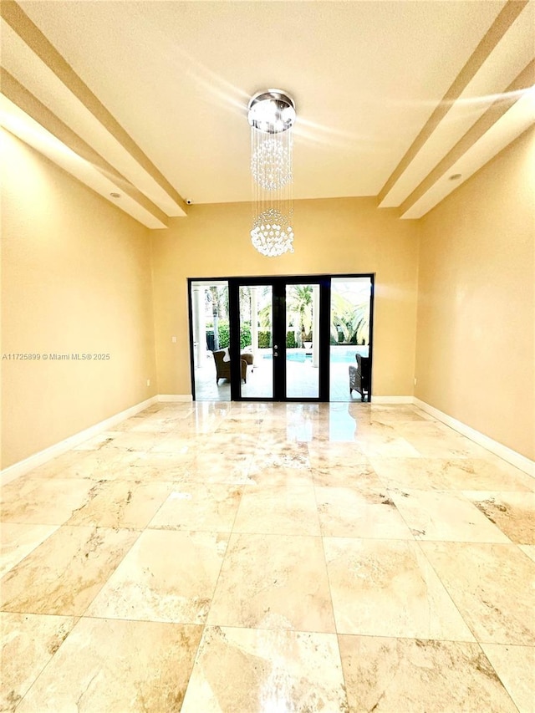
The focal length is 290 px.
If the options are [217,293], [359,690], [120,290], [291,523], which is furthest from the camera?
[217,293]

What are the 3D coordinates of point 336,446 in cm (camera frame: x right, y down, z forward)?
(81, 106, 335)

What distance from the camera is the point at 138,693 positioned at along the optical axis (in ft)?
3.60

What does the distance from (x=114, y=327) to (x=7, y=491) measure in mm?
2433

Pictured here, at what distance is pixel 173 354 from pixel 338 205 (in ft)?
13.3

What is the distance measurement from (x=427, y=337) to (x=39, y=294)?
5.32m

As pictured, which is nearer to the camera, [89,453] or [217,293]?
[89,453]

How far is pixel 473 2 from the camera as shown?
1928mm

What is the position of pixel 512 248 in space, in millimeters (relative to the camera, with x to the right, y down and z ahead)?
(2476, -1088, 2893)

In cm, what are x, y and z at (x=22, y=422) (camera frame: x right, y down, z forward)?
(-242, 65, 282)

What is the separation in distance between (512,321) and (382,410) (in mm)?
2361

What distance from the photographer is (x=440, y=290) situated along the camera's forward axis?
4289 millimetres

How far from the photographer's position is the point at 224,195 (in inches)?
190

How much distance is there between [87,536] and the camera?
195cm

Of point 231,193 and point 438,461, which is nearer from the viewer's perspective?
point 438,461

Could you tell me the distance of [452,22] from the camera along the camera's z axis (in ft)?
6.71

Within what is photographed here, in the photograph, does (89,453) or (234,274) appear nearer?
(89,453)

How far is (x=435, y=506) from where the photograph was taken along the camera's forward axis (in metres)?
2.22

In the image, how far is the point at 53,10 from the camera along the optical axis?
6.44 ft

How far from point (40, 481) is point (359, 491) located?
2.90 metres

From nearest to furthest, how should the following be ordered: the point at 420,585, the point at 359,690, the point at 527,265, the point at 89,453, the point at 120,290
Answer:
the point at 359,690
the point at 420,585
the point at 527,265
the point at 89,453
the point at 120,290

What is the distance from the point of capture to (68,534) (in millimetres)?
1970

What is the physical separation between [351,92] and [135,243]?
3.79 meters
